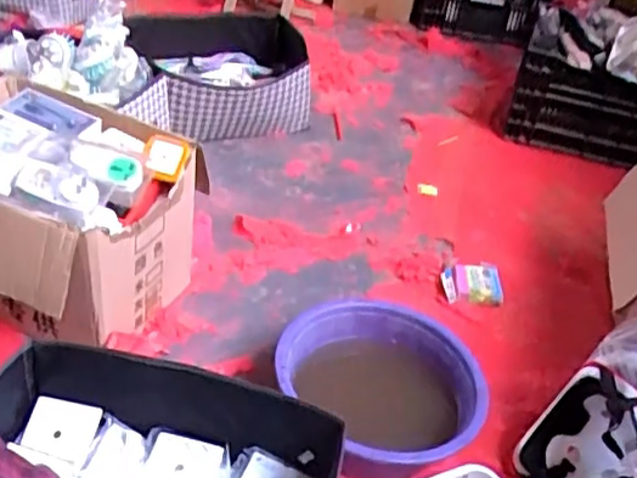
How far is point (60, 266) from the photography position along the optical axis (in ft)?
3.131

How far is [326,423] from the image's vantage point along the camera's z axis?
82.1 centimetres

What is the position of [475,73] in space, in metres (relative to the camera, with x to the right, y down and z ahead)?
(0.468, -0.492, 2.172)

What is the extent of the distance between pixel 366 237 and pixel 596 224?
20.82 inches

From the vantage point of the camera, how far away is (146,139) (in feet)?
3.707

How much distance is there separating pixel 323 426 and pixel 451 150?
1120 mm

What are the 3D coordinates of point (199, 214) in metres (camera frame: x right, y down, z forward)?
(-0.240, -0.049, 1.431)

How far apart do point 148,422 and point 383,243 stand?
663 millimetres

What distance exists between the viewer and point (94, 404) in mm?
889

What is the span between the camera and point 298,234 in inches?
54.93

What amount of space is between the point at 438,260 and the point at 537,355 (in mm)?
251

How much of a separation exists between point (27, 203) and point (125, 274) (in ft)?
0.575

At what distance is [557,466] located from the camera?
1.008m

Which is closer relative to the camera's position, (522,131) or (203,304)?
(203,304)

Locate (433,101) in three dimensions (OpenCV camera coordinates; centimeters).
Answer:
(34.9, -41.8, 221.6)

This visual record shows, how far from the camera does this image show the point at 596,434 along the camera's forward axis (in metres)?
0.982

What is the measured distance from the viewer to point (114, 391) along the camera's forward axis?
2.855ft

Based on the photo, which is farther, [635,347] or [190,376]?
[635,347]

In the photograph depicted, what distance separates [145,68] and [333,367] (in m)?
0.865

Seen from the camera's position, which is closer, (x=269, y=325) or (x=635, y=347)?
(x=635, y=347)

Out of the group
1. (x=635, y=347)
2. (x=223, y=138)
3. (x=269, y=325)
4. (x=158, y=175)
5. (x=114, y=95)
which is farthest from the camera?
(x=223, y=138)

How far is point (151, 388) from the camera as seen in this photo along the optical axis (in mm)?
856

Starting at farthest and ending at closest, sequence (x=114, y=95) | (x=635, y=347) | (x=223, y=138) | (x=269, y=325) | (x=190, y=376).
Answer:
(x=223, y=138), (x=114, y=95), (x=269, y=325), (x=635, y=347), (x=190, y=376)
